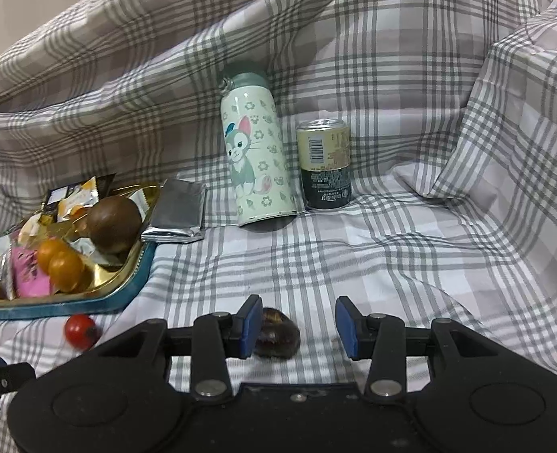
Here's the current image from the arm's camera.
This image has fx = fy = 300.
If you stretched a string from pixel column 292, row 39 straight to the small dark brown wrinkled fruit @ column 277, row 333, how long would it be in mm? 312 mm
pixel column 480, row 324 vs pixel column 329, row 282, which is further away pixel column 329, row 282
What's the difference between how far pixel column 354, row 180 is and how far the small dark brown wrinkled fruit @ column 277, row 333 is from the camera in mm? 175 mm
